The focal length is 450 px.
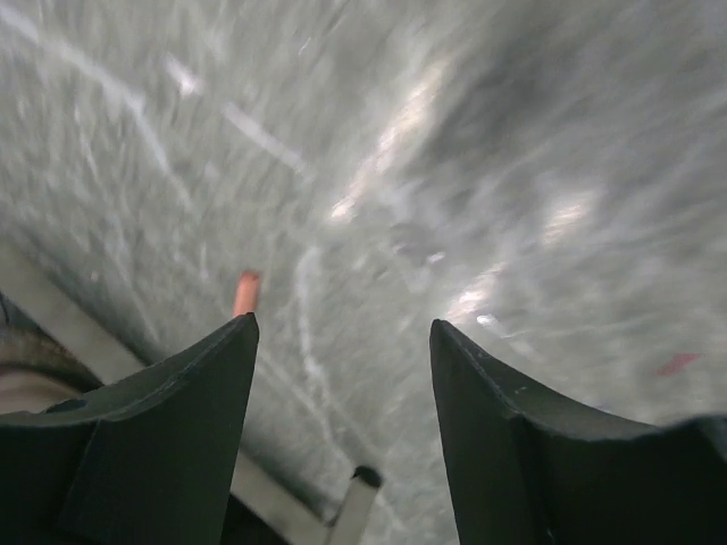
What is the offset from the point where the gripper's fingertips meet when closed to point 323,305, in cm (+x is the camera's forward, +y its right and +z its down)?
(12.5, -1.8, 0.1)

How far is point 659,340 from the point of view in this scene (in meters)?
0.218

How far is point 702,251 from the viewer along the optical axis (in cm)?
19.3

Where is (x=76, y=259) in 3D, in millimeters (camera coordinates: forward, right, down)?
(327, -212, -12)

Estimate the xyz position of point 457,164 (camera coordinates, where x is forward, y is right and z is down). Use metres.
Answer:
(0.209, 0.045, -0.052)

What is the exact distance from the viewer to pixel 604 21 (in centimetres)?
16.7

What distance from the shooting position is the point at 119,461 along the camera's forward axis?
6.6 centimetres

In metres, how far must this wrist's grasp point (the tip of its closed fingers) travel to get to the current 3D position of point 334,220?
0.106

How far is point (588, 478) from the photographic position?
5.0 centimetres

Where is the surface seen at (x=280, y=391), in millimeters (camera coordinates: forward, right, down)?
(324, -60, 84)

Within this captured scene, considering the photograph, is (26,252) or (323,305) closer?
(323,305)

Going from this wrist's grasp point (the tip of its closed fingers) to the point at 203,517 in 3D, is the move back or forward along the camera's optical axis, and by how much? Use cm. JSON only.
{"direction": "back", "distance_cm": 4.9}

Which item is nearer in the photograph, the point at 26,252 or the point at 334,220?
the point at 334,220

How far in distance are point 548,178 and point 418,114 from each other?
6.6 cm

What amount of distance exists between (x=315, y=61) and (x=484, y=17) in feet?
0.253

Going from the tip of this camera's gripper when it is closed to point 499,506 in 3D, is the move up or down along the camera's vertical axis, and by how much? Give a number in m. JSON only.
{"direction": "down", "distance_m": 0.021}

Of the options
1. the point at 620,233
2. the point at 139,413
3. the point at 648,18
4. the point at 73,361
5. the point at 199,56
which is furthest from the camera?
the point at 73,361

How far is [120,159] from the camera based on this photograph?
0.271 m

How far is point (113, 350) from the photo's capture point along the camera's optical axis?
32.8cm

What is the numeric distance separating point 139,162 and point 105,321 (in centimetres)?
15.1

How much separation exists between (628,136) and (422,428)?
20.9 centimetres

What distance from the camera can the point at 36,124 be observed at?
278 mm

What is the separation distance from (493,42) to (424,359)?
171 mm

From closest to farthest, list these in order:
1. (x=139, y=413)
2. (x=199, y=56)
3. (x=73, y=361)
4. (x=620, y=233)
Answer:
(x=139, y=413) < (x=620, y=233) < (x=199, y=56) < (x=73, y=361)

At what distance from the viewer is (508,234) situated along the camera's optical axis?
0.711ft

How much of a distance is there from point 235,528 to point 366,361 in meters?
0.170

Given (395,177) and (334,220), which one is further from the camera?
(334,220)
